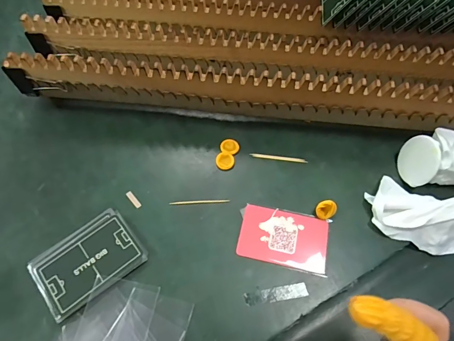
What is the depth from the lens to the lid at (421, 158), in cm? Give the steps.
Edge pixels: (418, 135), (418, 186)
Real span parallel to the image plane ≈ 5.4 cm
Span in the image = 186 - 135 = 51 px
Focal length ≈ 330 px
Distance = focal length * real span / span in the image = 330 * 5.4 / 51 = 34.9 cm
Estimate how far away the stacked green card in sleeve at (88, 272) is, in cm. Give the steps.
Edge pixels: (41, 295), (132, 230)
Real span parallel to the image plane ≈ 10.4 cm
Span in the image = sqrt((132 - 41)^2 + (295 - 230)^2) = 112 px
Distance = focal length * real span / span in the image = 330 * 10.4 / 112 = 30.6 cm
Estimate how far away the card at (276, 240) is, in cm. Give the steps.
Edge pixels: (239, 229), (327, 249)
Real span parallel to the image plane ≈ 8.9 cm
Span in the image = sqrt((327 - 239)^2 + (249 - 229)^2) = 90 px
Distance = focal length * real span / span in the image = 330 * 8.9 / 90 = 32.6 cm
